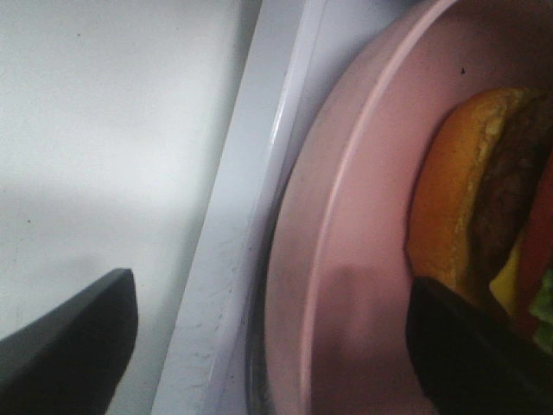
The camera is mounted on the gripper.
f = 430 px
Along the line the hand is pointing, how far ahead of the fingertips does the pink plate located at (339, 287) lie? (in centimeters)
3.2 cm
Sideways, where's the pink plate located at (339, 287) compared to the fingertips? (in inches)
right: 0.9 in
